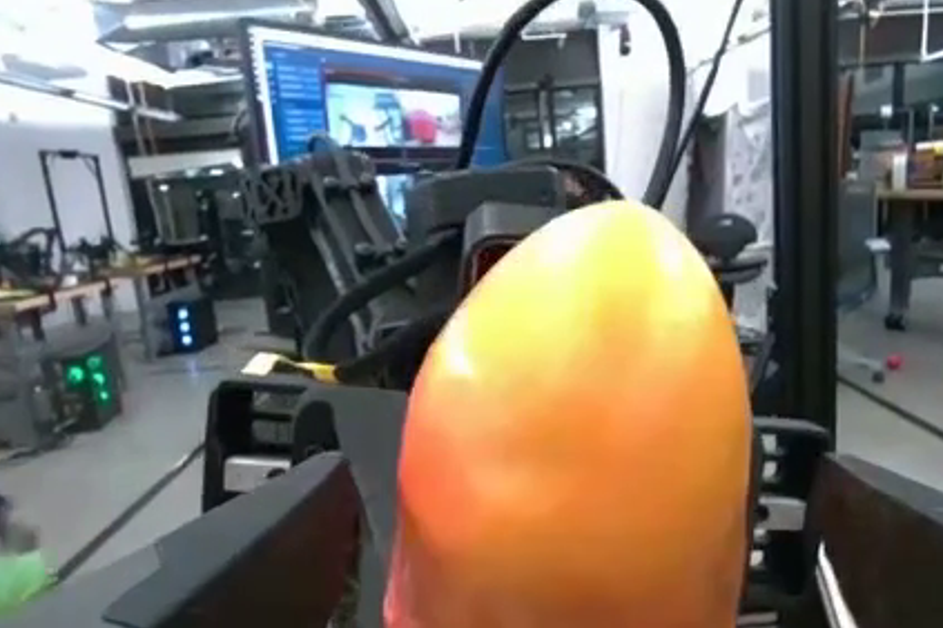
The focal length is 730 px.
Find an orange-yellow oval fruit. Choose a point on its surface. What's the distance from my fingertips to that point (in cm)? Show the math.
Where the fingertips would meet: at (576, 494), depth ≈ 11.0 cm
Orange-yellow oval fruit: at (571, 560), depth ≈ 9.2 cm
Ahead = object depth − fingertip depth = 9.2 − 11.0 = -1.8 cm
Right of the fingertips ≈ -0.2 cm
Down from the fingertips ≈ 0.5 cm
Total distance = √(ahead² + right² + down²) = √((-1.8)² + (-0.2)² + 0.5²) = 1.9 cm
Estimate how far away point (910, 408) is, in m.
3.724
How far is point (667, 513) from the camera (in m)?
0.093
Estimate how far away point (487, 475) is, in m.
0.095
